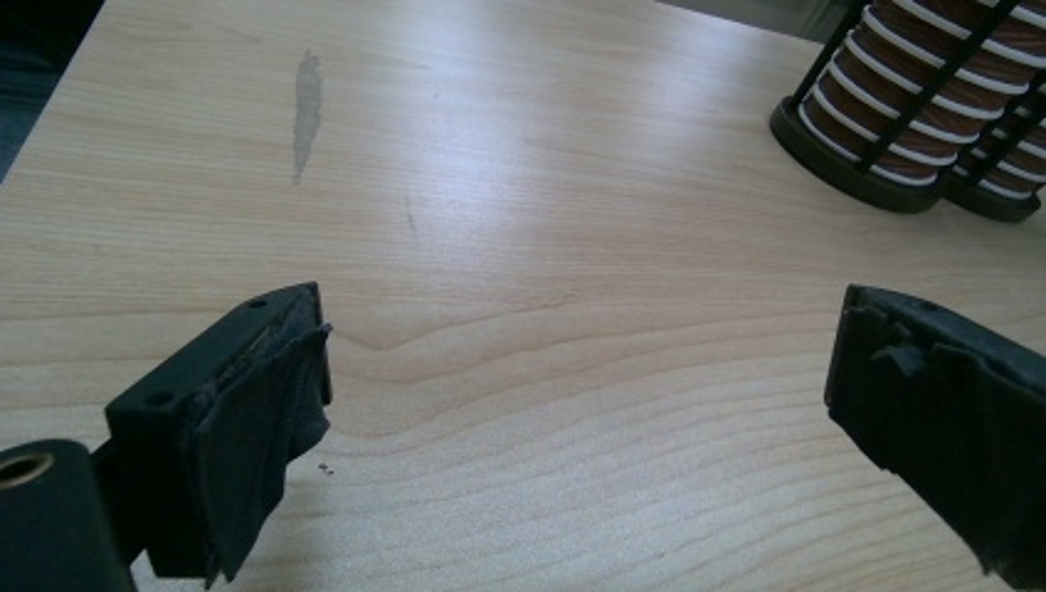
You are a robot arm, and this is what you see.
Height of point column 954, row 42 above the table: 0.081 meters.
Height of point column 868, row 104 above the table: 0.042 meters.
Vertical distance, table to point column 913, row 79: 0.061 meters.
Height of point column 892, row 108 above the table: 0.046 meters.
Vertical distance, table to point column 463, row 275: 0.000 meters.
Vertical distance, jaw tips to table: 0.037 meters.
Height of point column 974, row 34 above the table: 0.087 meters.
